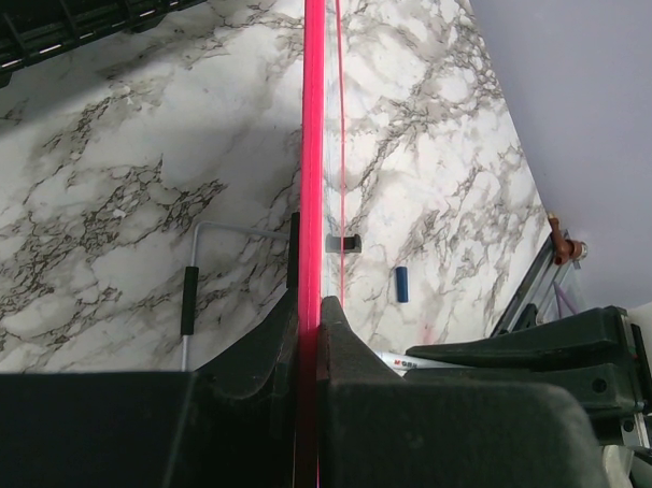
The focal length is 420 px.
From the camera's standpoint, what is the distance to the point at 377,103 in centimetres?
50.4

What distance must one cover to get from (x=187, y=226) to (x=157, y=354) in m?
0.101

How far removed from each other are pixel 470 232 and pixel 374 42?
29.0cm

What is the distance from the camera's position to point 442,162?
580 mm

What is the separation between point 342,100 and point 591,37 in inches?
17.29

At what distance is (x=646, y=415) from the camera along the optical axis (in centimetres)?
21.7

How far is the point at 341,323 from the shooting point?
0.369ft

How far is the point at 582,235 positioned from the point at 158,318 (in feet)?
2.590

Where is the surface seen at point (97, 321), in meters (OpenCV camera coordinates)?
(-0.158, 0.054, 0.288)

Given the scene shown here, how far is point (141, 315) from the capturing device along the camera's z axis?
307 millimetres

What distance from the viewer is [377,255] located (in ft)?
1.565

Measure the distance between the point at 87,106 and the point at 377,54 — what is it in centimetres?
34.2

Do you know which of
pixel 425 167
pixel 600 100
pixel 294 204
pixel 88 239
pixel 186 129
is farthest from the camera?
pixel 600 100

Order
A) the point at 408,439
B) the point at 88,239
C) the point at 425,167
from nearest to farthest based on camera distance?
the point at 408,439 < the point at 88,239 < the point at 425,167

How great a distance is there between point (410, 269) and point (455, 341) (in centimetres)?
13.0

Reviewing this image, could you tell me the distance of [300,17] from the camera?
0.439 metres

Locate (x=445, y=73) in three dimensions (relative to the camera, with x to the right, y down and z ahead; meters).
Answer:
(0.173, -0.245, 0.608)

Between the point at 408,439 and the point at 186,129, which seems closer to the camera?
the point at 408,439

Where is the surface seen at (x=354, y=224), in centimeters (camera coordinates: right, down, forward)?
(3.1, -2.1, 45.9)

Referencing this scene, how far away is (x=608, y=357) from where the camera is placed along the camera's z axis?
234 millimetres

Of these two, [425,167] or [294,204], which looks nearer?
[294,204]

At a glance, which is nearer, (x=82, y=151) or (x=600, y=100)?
(x=82, y=151)

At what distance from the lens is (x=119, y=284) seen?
301mm
